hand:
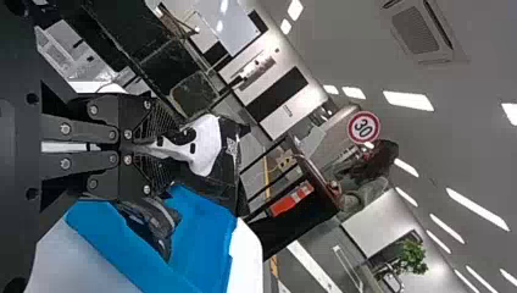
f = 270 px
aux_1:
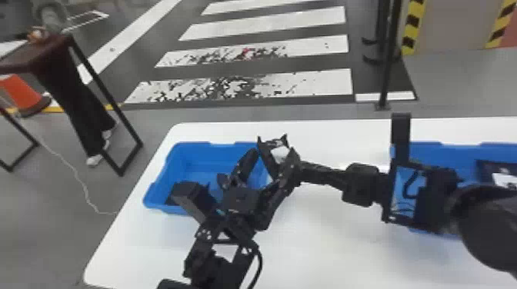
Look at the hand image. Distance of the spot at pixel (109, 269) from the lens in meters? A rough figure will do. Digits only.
0.3

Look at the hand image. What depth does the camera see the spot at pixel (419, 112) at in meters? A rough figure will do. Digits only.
3.8

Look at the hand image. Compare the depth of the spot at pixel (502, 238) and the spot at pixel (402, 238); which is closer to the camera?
spot at pixel (502, 238)

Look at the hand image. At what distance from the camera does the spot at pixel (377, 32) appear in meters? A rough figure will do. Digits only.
3.4

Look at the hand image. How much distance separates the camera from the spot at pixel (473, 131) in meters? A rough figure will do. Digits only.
3.1

